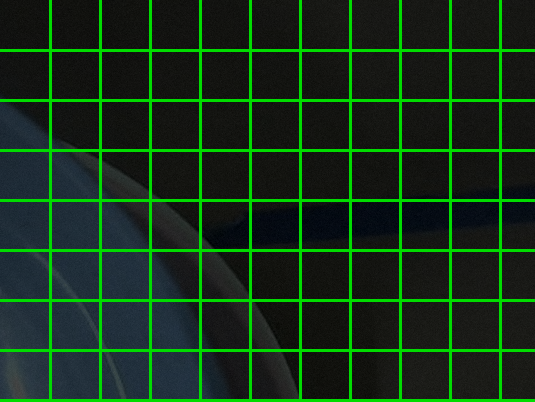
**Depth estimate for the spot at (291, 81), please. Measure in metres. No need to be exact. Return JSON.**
{"value_m": 0.21}

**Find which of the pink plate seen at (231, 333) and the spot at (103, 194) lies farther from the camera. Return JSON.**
{"value": "pink plate seen at (231, 333)"}

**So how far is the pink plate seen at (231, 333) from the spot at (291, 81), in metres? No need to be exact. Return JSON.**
{"value_m": 0.07}

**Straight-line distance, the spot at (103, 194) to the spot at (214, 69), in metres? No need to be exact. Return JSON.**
{"value_m": 0.06}

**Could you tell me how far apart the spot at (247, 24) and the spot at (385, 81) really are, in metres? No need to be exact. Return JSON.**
{"value_m": 0.04}

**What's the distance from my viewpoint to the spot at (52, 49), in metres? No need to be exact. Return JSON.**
{"value_m": 0.21}

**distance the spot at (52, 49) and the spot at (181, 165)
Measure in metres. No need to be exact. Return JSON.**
{"value_m": 0.05}

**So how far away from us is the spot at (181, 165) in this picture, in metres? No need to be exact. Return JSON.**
{"value_m": 0.21}

